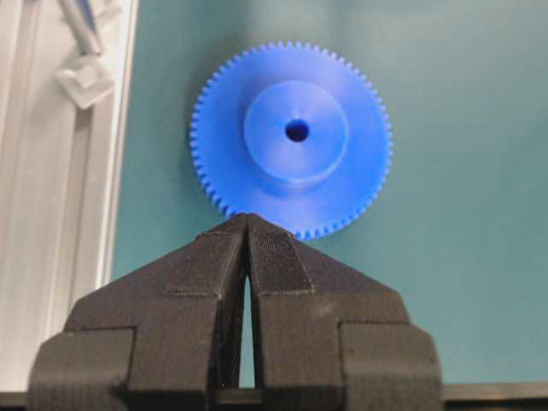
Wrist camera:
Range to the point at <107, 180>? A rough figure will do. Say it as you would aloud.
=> Twenty-six centimetres.
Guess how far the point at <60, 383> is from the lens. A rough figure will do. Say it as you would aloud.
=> Eight centimetres.
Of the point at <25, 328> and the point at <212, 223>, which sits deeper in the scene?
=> The point at <212, 223>.
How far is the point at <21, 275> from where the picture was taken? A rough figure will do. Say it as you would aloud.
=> Twenty-four centimetres.
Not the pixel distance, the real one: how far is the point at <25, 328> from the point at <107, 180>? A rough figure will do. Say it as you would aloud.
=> Seven centimetres.
